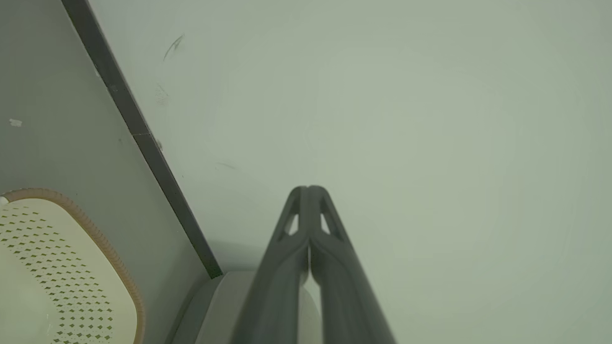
Let me know the depth of the surface at (216,142).
Answer:
25.1in.
Is the surface at (438,294) or the basket at (40,284) the nearer one?
Answer:
The basket at (40,284).
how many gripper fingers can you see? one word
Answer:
Two
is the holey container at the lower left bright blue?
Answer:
No, it's cream coloured with a brownish rim.
Depth ordering question: the surface at (411,110) in front of the surface at (491,211) relative to the camera? Yes or no?
Answer:
Yes.
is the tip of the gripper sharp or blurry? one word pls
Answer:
Blurry
